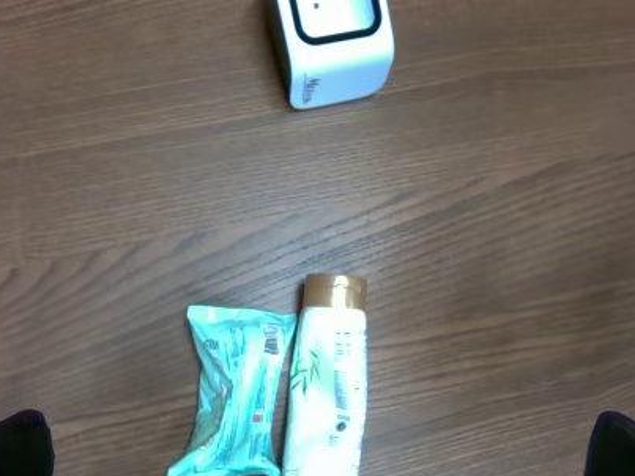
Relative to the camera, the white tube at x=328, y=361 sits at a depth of 36.9 cm.
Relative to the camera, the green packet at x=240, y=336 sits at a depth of 38.1 cm.
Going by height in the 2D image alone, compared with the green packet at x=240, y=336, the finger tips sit lower.
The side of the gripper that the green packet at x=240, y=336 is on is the left.
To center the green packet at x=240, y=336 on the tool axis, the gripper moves 5.3 cm to the left and 14.6 cm down.
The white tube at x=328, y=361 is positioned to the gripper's right.
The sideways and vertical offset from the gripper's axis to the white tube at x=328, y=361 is 1.3 cm to the right and 15.6 cm down.
